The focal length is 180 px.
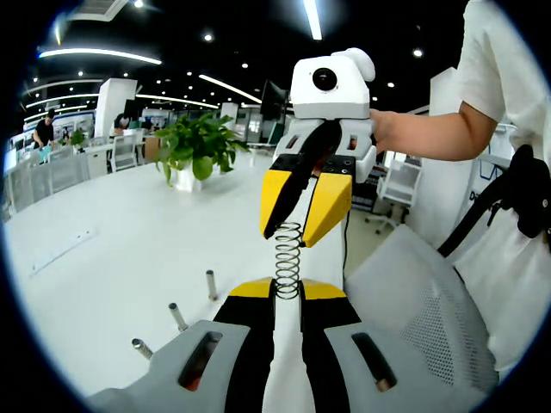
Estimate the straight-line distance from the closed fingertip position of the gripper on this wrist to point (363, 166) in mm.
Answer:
102

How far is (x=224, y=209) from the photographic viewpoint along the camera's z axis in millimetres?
549

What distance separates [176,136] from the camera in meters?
0.529

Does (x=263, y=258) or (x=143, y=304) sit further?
(x=263, y=258)

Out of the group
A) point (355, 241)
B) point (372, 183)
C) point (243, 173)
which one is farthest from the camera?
point (372, 183)

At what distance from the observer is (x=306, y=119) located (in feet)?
0.567

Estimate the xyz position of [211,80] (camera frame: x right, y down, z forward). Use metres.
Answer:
(-2.198, -3.781, 4.401)

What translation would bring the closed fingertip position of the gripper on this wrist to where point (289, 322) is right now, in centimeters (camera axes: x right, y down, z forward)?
(0.8, 12.1, 11.4)

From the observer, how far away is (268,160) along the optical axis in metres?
1.591

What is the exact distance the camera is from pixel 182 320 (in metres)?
0.167

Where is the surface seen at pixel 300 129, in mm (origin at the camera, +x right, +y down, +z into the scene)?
(18, -69, 163)

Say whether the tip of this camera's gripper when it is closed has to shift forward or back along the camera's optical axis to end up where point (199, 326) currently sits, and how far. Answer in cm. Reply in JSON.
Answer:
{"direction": "back", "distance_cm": 5.9}

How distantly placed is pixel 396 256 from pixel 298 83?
10.78 inches

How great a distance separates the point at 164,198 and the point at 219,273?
1.351 feet

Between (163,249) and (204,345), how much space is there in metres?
0.354

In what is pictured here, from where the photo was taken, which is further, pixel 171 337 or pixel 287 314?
pixel 287 314

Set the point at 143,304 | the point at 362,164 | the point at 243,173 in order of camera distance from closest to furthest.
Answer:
the point at 362,164, the point at 143,304, the point at 243,173

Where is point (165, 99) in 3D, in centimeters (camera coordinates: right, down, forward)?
(-418.8, -370.3, 476.2)

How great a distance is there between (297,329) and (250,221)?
33.7 cm

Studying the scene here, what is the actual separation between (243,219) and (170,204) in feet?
0.827

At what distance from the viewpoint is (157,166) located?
0.642 m

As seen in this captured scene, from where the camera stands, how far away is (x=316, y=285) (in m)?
0.096

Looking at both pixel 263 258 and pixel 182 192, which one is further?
pixel 182 192

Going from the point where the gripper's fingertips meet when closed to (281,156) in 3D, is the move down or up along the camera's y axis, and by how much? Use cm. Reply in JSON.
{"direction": "up", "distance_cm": 9.6}

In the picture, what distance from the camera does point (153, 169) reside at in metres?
0.843

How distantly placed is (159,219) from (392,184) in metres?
2.198

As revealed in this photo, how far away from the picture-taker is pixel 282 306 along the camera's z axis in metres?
0.257
